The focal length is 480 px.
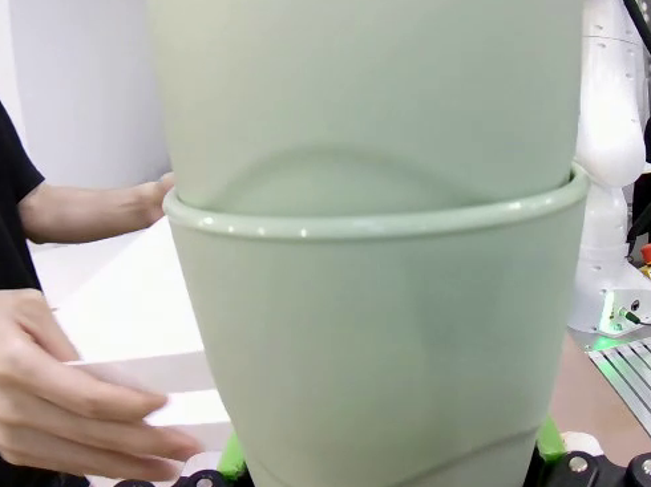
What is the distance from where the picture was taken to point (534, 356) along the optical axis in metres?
0.07

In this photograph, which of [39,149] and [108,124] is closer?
[39,149]

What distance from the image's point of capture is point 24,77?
152.8 centimetres

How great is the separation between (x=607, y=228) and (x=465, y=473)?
821 mm

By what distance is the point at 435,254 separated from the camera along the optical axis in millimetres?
61

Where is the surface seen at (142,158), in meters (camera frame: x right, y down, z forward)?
(-1.094, -0.509, 2.720)

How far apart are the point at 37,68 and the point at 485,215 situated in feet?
6.81

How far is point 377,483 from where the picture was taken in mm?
79

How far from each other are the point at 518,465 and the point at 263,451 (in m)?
0.05

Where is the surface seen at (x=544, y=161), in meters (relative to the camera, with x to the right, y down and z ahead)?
(0.031, -0.012, 0.063)

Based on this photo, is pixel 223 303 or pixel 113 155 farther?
pixel 113 155

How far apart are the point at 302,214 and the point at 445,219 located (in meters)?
0.02

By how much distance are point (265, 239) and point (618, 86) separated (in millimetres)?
780

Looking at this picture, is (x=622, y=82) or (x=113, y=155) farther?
(x=113, y=155)

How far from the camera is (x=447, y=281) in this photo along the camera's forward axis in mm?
63

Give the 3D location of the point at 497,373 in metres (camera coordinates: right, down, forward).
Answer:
(0.027, 0.021, 0.072)

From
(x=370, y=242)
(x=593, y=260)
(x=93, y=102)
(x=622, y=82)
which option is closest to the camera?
(x=370, y=242)

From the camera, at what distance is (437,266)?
2.43 inches

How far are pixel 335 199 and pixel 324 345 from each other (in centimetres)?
2.1

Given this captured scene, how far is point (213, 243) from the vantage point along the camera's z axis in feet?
0.22

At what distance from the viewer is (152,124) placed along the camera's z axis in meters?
2.90

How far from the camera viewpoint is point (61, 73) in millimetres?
1812

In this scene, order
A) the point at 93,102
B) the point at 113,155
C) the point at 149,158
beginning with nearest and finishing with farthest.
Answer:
the point at 93,102
the point at 113,155
the point at 149,158
